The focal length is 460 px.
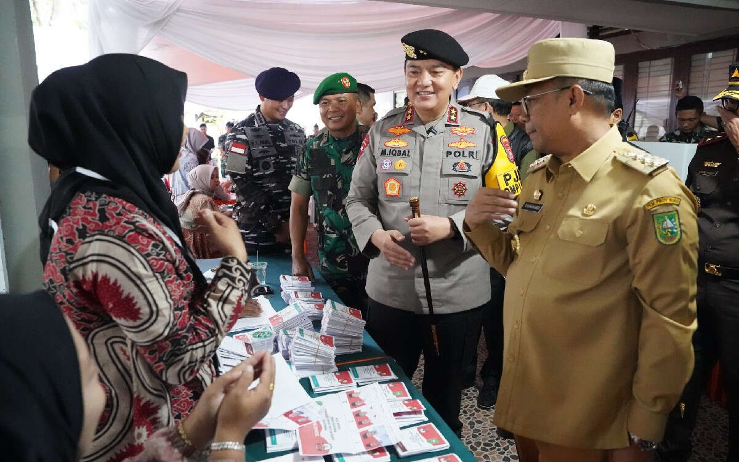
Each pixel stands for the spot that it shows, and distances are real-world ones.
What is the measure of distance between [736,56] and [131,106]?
5838 mm

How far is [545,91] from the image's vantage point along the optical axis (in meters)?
1.33

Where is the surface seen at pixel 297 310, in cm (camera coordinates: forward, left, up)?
(195, 31, -34)

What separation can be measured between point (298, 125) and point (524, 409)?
101 inches

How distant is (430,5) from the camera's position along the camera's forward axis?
132 inches

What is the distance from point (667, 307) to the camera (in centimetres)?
115

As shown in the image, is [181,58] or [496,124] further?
[181,58]

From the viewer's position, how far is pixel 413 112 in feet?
6.59

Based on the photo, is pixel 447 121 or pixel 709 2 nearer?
pixel 447 121

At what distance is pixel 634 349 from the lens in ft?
4.17

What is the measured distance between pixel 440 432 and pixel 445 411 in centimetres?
76

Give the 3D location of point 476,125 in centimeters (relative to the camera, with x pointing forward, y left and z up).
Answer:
(197, -46, 45)

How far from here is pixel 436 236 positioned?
1.74 meters

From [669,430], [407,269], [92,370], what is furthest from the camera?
[669,430]

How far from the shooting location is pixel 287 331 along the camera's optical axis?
1.81 m

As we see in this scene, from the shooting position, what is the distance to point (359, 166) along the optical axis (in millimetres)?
2125

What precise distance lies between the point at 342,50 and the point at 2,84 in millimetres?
2811

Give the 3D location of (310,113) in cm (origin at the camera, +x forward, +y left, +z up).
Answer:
(1163, 150, 298)

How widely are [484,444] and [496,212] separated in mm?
1695

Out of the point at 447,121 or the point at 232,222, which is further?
the point at 447,121

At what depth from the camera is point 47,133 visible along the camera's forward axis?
942 mm

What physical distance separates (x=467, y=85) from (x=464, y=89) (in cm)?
15

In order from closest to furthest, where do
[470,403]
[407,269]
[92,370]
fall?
[92,370], [407,269], [470,403]
